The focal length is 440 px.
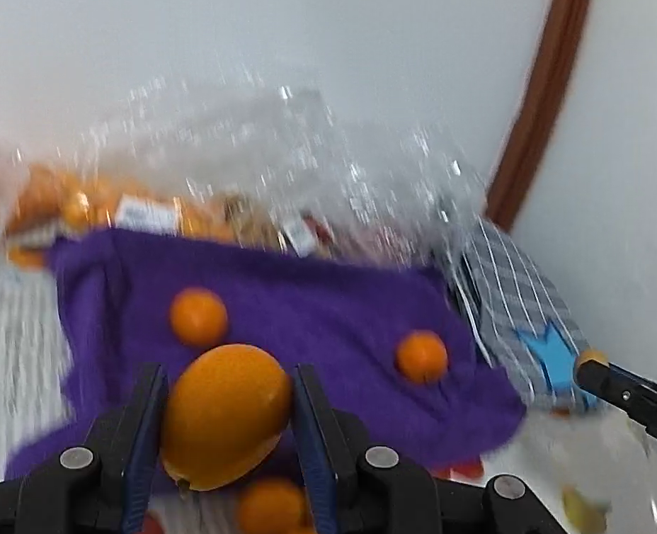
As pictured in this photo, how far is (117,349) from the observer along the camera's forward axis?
252mm

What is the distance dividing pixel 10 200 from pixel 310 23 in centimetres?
39.2

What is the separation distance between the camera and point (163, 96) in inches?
15.18

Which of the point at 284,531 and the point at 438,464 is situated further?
the point at 438,464

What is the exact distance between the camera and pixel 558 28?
64.4 centimetres

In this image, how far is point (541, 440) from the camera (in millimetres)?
366

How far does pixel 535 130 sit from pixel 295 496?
0.768m

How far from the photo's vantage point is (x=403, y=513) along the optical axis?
0.216ft

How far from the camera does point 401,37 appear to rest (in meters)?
0.547

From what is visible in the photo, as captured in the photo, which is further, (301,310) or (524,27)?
(524,27)

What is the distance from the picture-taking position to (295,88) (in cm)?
50.6

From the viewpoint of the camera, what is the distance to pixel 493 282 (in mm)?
543

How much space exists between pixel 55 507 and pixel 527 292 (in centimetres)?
61.4

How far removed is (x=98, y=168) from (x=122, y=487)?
0.371 metres

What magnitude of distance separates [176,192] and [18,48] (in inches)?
9.17

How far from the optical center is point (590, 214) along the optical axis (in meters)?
0.670

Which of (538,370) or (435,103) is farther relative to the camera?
(435,103)

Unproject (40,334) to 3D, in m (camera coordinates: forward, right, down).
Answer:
(0.236, -0.185, 0.046)

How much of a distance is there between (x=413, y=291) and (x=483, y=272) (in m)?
0.136

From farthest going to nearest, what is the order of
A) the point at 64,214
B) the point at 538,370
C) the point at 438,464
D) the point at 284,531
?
the point at 538,370
the point at 64,214
the point at 438,464
the point at 284,531

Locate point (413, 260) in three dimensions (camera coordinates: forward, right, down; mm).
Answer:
(513, 101, -7)

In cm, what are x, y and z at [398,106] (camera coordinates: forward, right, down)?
(60.4, 11.0, -23.0)

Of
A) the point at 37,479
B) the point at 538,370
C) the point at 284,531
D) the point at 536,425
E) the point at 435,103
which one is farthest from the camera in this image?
the point at 435,103
